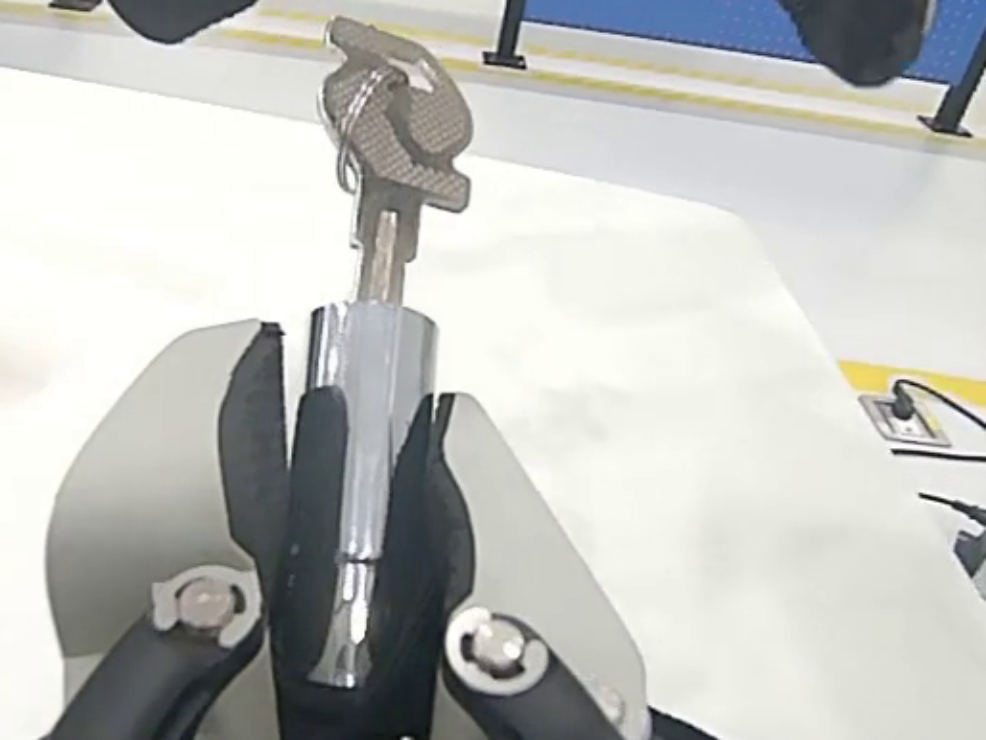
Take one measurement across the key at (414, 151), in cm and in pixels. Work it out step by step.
Physical span ≈ 2.0 cm
Endpoints: (336, 166), (468, 141)
Span in pixels = √((468 - 336)² + (166 - 141)²) = 134 px
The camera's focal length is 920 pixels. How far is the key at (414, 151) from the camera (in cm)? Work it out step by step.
Depth = focal length · physical span / span in pixels = 920 · 2.0 / 134 = 13.7 cm
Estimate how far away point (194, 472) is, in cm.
9.8
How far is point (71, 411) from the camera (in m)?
0.29
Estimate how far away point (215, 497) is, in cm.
9.7
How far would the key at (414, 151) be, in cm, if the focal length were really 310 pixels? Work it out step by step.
Depth = focal length · physical span / span in pixels = 310 · 2.0 / 134 = 4.6 cm
